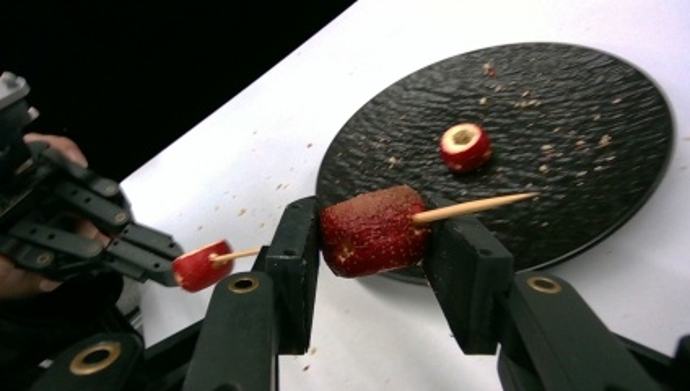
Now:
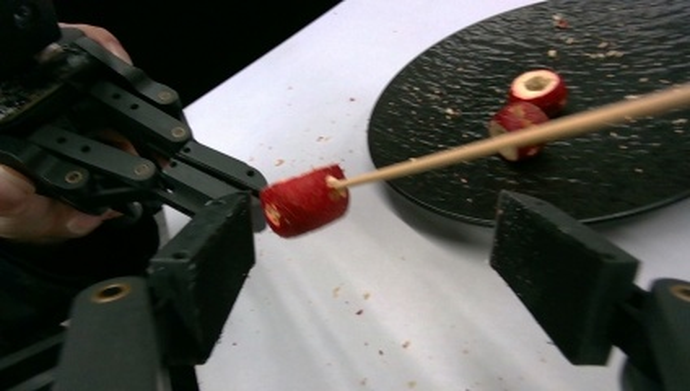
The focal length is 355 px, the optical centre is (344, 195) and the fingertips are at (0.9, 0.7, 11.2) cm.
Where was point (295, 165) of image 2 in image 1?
[256, 214]
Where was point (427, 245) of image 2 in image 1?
[366, 297]
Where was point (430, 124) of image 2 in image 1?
[374, 174]
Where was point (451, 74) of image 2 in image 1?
[396, 121]
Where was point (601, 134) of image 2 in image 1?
[520, 184]
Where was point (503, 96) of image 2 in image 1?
[440, 145]
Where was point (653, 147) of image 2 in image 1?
[559, 199]
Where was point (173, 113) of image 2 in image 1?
[117, 201]
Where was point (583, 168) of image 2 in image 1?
[501, 220]
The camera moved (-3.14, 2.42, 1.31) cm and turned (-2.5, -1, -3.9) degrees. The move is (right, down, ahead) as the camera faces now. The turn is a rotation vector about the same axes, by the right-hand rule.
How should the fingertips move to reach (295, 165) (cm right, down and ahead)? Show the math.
Same point in image 1: (256, 214)
Lens distortion: small
Corrected for the turn = (256, 214) rotated by (2.5, 1, 3.9) degrees = (262, 193)
Disparity in x = 262 - 295 = -33 px
Pixels from centre = 262 - 344 = -82 px
Depth = (focal length * move right - pixels from centre * move ahead) / disparity = (355 * (-3.14) - (-82) * 1.31) / (-33) = (-1114.7 - (-107.42)) / (-33) = -1007.28 / (-33) = 30.5 cm
Right of the camera = (x - centre x) * depth / focal length = (295 - 344) * 30.5 / 355 = -4.2 cm
Down from the camera = (y - centre y) * depth / focal length = (165 - 195) * 30.5 / 355 = -2.6 cm
Offset = (right, down, depth) - fingertips = (-4.2, -2.6, 30.5) - (0.9, 0.7, 11.2) = (-5.1, -3.3, 19.3) cm
Between the fingers? no
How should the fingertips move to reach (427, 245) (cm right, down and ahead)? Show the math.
Same point in image 1: (366, 297)
Lens distortion: small
Corrected for the turn = (366, 297) rotated by (2.5, 1, 3.9) degrees = (366, 282)
Disparity in x = 366 - 427 = -61 px
Pixels from centre = 366 - 344 = 22 px
Depth = (focal length * move right - pixels from centre * move ahead) / disparity = (355 * (-3.14) - 22 * 1.31) / (-61) = (-1114.7 - 28.82) / (-61) = -1143.52 / (-61) = 18.7 cm
Right of the camera = (x - centre x) * depth / focal length = (427 - 344) * 18.7 / 355 = 4.4 cm
Down from the camera = (y - centre y) * depth / focal length = (245 - 195) * 18.7 / 355 = 2.6 cm
Offset = (right, down, depth) - fingertips = (4.4, 2.6, 18.7) - (0.9, 0.7, 11.2) = (3.5, 1.9, 7.5) cm
Between the fingers? no
